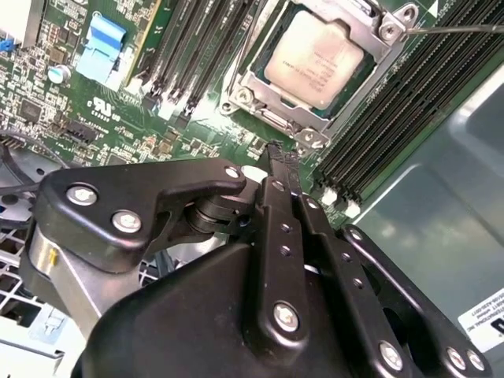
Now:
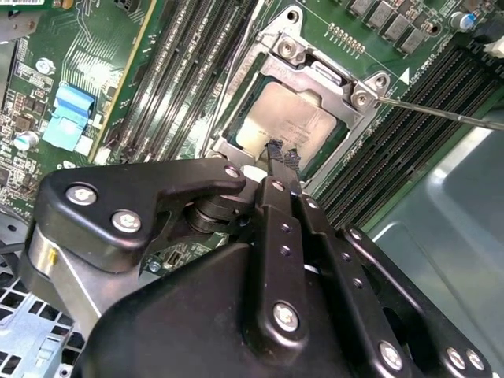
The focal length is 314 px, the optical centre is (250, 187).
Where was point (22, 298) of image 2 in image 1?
hidden
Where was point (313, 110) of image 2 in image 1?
[340, 42]
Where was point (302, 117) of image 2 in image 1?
[330, 50]
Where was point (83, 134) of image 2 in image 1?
[113, 68]
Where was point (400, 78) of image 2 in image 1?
[428, 10]
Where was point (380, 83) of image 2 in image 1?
[408, 16]
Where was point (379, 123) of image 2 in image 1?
[404, 59]
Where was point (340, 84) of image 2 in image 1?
[369, 14]
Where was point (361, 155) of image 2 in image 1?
[386, 93]
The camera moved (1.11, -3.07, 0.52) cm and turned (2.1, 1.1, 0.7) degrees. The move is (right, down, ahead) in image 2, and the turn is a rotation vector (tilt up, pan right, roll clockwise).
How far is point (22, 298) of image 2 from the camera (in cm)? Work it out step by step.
Match in image 1: hidden, so can't triangulate
Depth by eye ≈ 22.7 cm
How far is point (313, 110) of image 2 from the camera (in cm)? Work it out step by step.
Match in image 1: (340, 42)
Lens distortion: small
Corrected for the turn = (340, 42) rotated by (-2.1, -1.1, -0.7) degrees = (330, 55)
Parallax in y = 55 − 110 = -55 px
Pixels from centre = 55 − 187 = -132 px
Depth = (focal length × move down − pixels from centre × move ahead) / parallax = (314 × (-3.07) − (-132) × 0.52) / (-55) = (-963.98 − (-68.64)) / (-55) = -895.34 / (-55) = 16.3 cm
